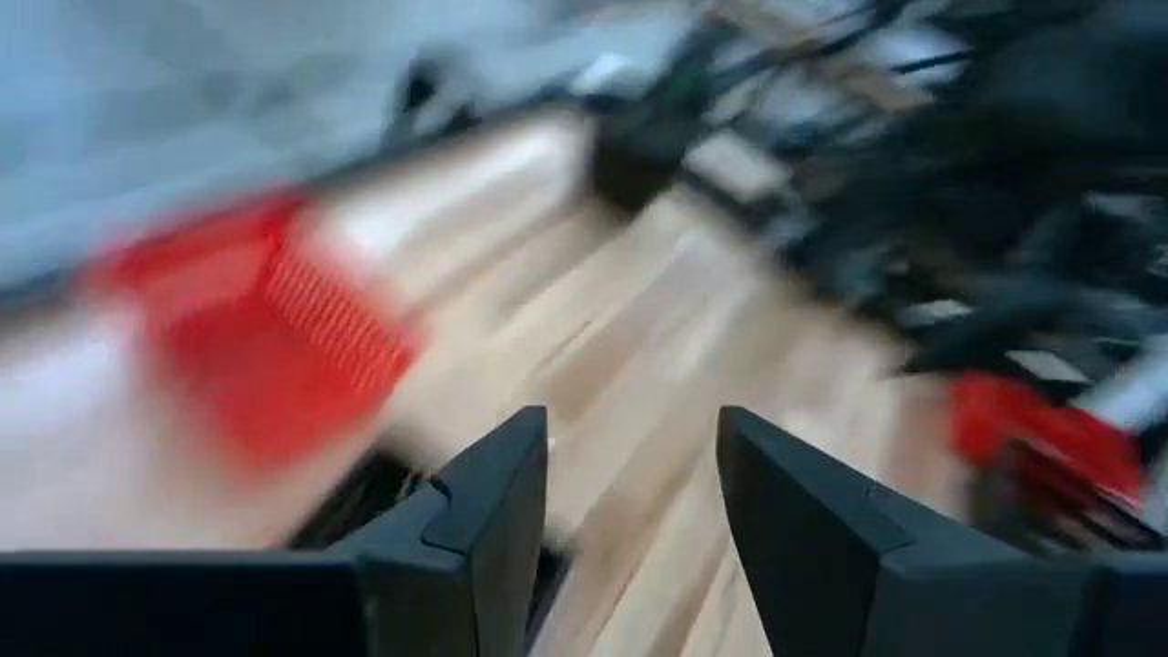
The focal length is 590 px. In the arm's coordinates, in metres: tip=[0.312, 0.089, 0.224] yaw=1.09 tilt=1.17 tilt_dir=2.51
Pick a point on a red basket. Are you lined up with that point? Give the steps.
Red basket: at (256, 329)
Where the gripper would land if lowered straight down: below the image
Gap right in the image ≈ -0.153 m
Gap up in the image ≈ 0.208 m
Image right, in the arm's axes = (cos(yaw), sin(yaw)) = (cos(1.09), sin(1.09)) = (0.462, 0.887)
Image up, in the arm's axes = (-sin(yaw), cos(yaw)) = (-0.887, 0.462)
Move = gap right * image right + gap up * image up = -0.153 * (0.462, 0.887) + 0.208 * (-0.887, 0.462) = (-0.255, -0.040) m
Target = tip + move = (0.312, 0.089) + (-0.255, -0.040) = (0.057, 0.049) m
Length of the move = sqrt((-0.255)^2 + (-0.040)^2) = 0.258 m
Lined up (within 0.02 m)? 0.258 >= 0.02, so no
